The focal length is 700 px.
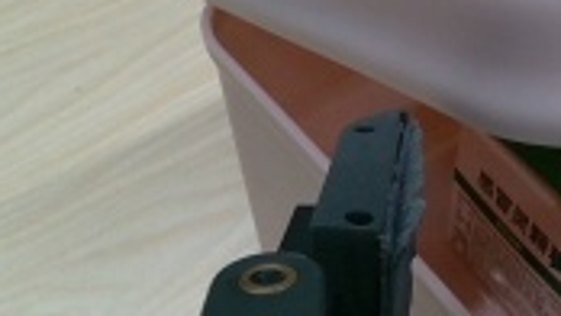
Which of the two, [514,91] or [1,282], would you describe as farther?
[1,282]

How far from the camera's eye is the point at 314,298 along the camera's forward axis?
6.9 centimetres

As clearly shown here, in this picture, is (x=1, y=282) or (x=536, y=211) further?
(x=1, y=282)

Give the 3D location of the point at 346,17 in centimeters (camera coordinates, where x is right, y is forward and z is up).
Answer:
(1.2, 12.5, 2.5)

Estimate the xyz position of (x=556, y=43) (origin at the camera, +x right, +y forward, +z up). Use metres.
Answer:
(0.034, 0.083, 0.014)

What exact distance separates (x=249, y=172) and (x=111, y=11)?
0.739 ft

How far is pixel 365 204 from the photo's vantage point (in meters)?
0.080

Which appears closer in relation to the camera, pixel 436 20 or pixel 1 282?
pixel 436 20

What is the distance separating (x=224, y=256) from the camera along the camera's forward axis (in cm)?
29.9

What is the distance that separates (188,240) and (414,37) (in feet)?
0.715

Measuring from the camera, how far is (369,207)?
79 millimetres

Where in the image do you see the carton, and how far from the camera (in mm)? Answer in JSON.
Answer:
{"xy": [530, 233], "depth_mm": 224}

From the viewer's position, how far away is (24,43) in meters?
0.405

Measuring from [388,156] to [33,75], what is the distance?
1.075 ft

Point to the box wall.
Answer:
(288, 120)

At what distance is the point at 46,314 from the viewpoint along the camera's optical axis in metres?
0.291

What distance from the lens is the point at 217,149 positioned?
340 mm

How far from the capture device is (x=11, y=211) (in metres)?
0.328

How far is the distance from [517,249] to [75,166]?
0.203m
